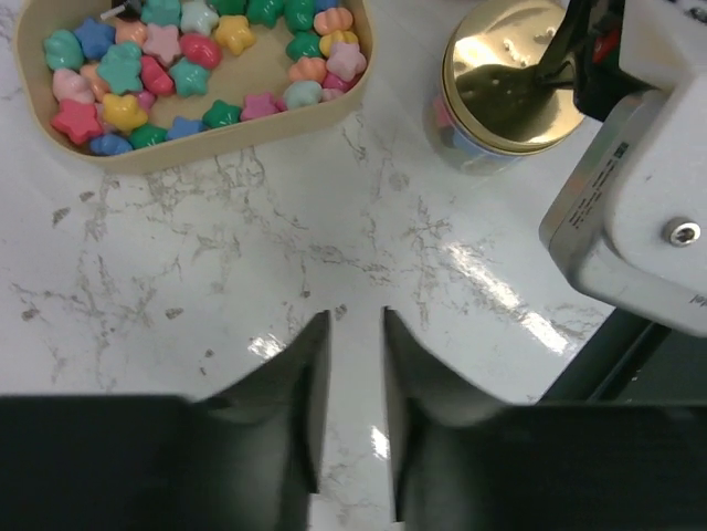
1. Guess how far the oval tan tray at pixel (x=221, y=143) is from the lens. Give it in cm.
25.2 centimetres
2. What distance is there between point (x=533, y=383) and the oval tan tray at pixel (x=221, y=143)? Give it in cm.
25.1 centimetres
3. Who's closer to the camera, point (x=566, y=112) or point (x=278, y=297)?
point (x=566, y=112)
4. At what distance from the camera does point (x=533, y=383) appear? Give it in cm.
29.0 centimetres
5. Tell me whether point (x=509, y=64) is closer to the camera than point (x=489, y=303).
yes
